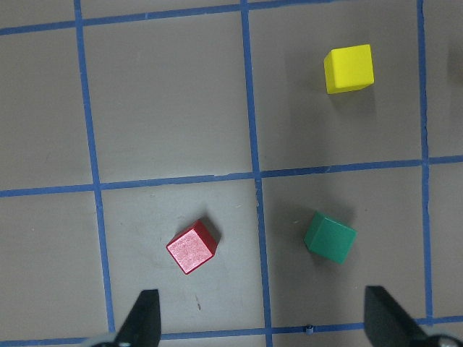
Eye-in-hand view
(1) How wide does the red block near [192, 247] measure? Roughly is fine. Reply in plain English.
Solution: Just about 0.06 metres.
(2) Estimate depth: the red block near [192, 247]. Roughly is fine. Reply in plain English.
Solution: Roughly 0.45 metres.
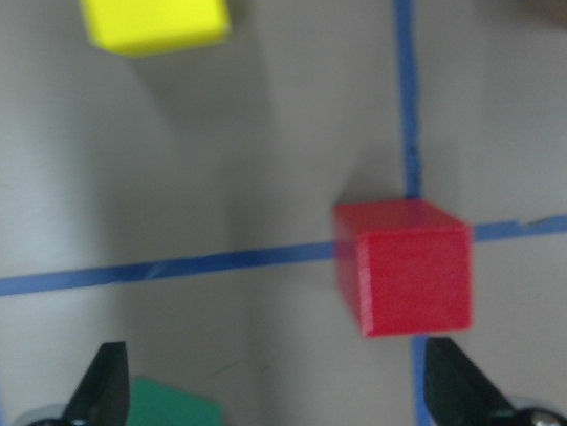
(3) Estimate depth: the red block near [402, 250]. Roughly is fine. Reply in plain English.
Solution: Roughly 0.20 metres.
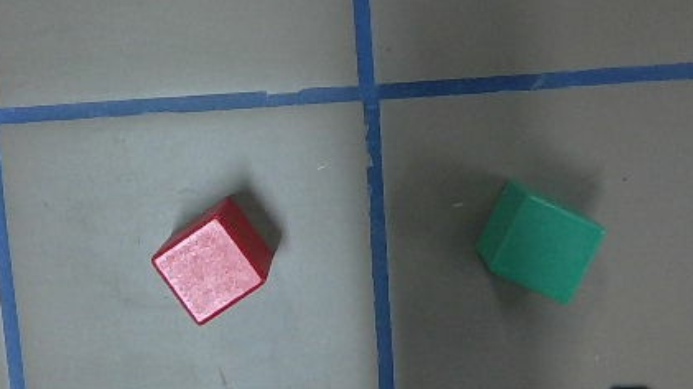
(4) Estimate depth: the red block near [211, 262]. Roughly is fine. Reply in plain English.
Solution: Roughly 0.43 metres.
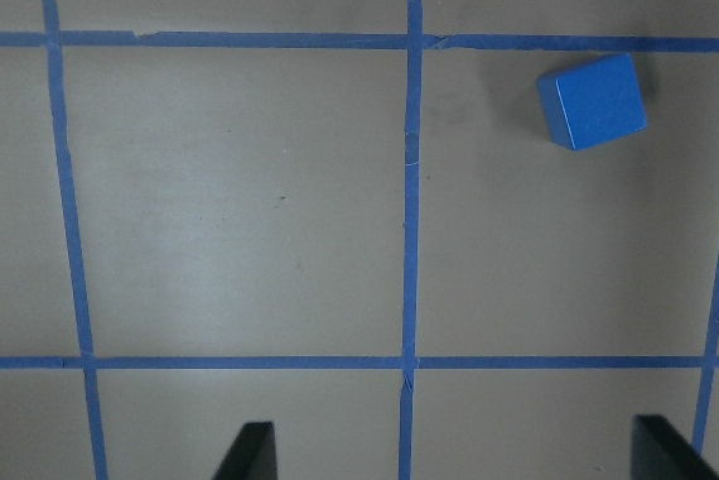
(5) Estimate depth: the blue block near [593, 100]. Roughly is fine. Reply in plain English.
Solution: Roughly 0.36 metres.
